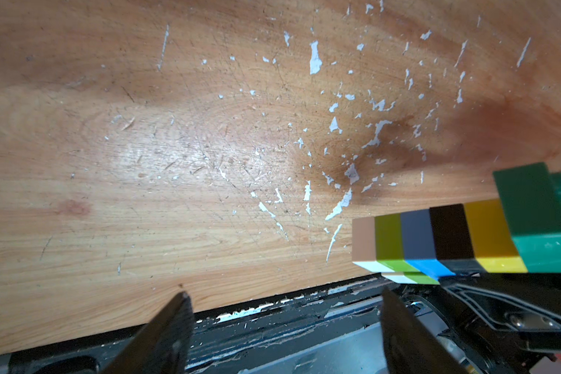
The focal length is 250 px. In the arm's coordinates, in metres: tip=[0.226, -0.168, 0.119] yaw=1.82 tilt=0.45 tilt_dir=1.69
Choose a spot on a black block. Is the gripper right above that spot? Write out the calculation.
Black block: pixel (461, 236)
Going straight down, the gripper lands at: (219, 169)
Error right in the image ≈ 0.131 m
Error up in the image ≈ -0.029 m
Image right, in the arm's axes = (cos(yaw), sin(yaw)) = (cos(1.82), sin(1.82)) = (-0.247, 0.969)
Image up, in the arm's axes = (-sin(yaw), cos(yaw)) = (-0.969, -0.247)
Move = error right × image right + error up × image up = 0.131 × (-0.247, 0.969) + (-0.029) × (-0.969, -0.247) = (-0.004, 0.134) m
Target = tip + move = (0.226, -0.168) + (-0.004, 0.134) = (0.222, -0.034) m
Distance to move = √((-0.004)² + 0.134²) = 0.134 m
Lined up (within 0.02 m)? 0.134 ≥ 0.02, so no
